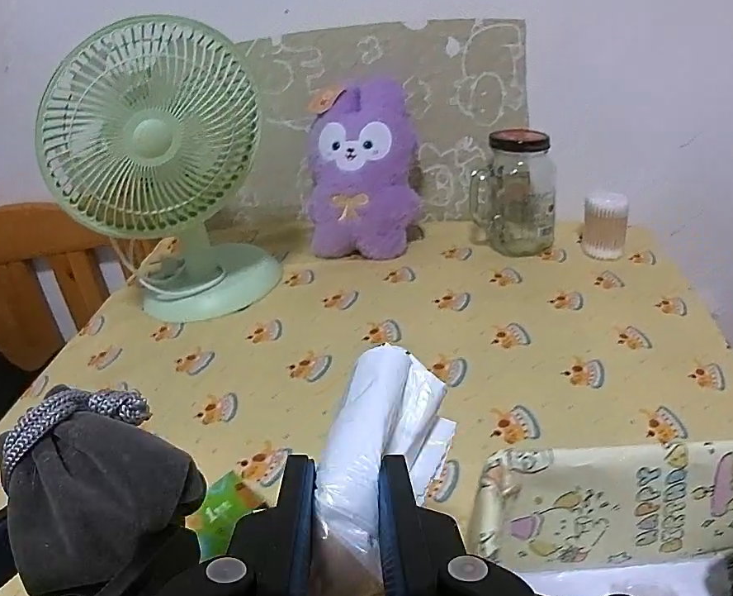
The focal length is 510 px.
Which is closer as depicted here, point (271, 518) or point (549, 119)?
point (271, 518)

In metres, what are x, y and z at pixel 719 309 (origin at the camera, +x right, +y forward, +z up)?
(0.591, 0.703, -0.005)

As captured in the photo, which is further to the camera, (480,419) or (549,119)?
(549,119)

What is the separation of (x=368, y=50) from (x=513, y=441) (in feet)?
1.660

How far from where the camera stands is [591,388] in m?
0.371

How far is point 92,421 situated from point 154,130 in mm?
349

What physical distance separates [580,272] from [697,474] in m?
0.380

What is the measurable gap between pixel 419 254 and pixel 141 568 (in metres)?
0.542

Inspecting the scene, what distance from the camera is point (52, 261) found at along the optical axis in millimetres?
777

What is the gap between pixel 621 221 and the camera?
54.1 cm

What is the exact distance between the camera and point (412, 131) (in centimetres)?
59.3

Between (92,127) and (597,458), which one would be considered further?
(92,127)

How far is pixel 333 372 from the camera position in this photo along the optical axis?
42.6cm

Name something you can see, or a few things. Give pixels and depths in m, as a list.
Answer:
- rolled white plastic bag (381, 426): 0.121 m
- yellow fabric storage bin (677, 494): 0.192 m

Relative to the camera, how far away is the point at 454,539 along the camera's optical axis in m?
0.086

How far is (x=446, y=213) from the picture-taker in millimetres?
698

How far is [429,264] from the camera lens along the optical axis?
58.5cm

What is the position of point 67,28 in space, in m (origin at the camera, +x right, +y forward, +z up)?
(-0.442, 0.594, 0.421)
